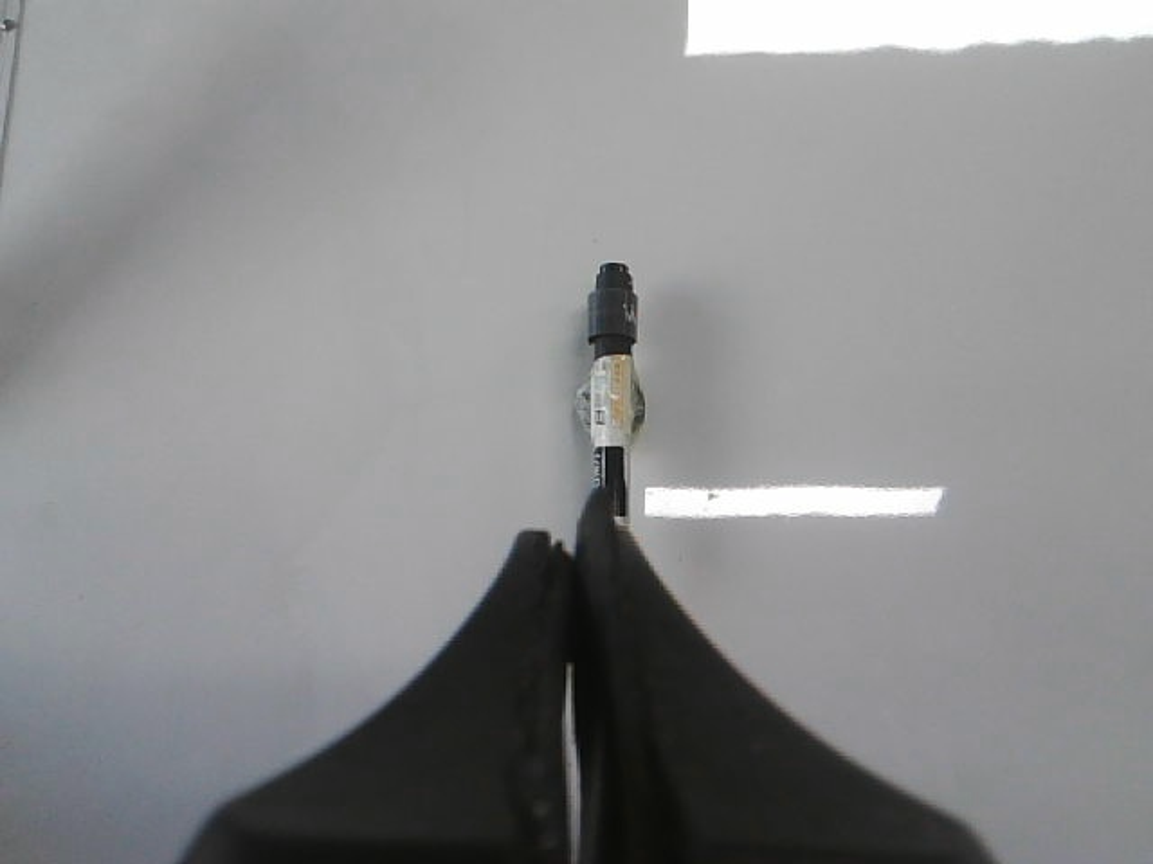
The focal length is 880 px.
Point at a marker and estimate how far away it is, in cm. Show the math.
Location: (615, 391)
Endpoints: (590, 394), (640, 394)
Span in the image = 640 - 590 = 50 px
Physical span: about 2.2 cm
Distance = focal length * physical span / span in the image = 880 * 2.2 / 50 = 38.7 cm
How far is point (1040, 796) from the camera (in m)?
0.352
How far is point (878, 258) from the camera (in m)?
0.400
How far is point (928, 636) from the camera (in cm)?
36.5
